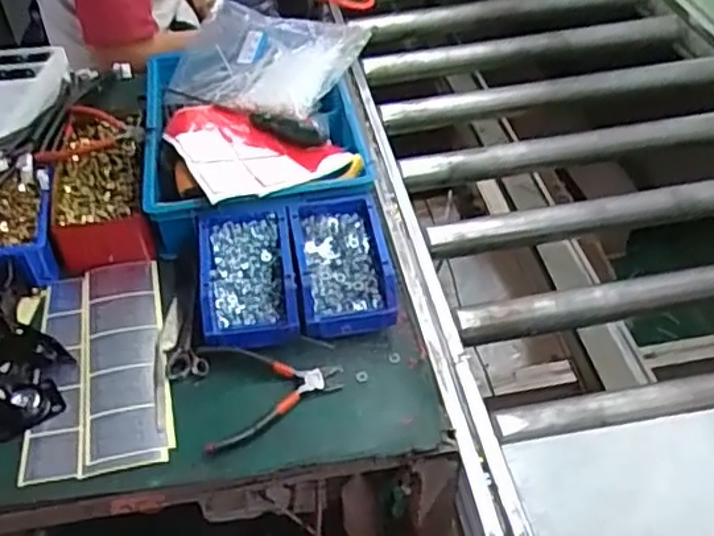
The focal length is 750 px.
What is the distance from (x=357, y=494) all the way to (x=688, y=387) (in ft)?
1.600

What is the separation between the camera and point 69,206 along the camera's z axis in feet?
3.029

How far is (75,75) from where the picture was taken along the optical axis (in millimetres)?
1171

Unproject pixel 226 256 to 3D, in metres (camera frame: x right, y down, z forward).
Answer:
(-0.149, -0.013, 0.848)

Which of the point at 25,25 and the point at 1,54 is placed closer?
the point at 1,54

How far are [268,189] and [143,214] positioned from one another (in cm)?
15.1

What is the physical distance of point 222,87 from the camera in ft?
3.424

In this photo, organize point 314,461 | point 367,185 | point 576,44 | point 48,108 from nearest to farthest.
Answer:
point 314,461 < point 367,185 < point 48,108 < point 576,44

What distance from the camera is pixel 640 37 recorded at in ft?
4.281

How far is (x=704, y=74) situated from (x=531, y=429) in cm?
75.8

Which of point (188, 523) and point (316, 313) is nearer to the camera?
point (316, 313)

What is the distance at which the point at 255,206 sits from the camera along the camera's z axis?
874mm

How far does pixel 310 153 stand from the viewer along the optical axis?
3.093 ft

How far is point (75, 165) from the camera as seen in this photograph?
96.7cm

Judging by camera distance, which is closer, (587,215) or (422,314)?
(422,314)

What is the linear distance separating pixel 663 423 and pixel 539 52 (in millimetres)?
758

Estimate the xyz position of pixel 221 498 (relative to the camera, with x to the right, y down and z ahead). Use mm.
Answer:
(-204, 346, 1115)

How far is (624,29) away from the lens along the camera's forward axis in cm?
130.4

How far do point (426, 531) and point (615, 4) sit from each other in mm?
1066

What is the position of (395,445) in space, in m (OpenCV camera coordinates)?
(0.037, 0.170, 0.716)

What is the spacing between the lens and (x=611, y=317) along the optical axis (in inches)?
35.47

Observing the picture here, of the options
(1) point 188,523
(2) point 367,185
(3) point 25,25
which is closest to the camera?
(2) point 367,185

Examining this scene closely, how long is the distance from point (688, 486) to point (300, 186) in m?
0.512
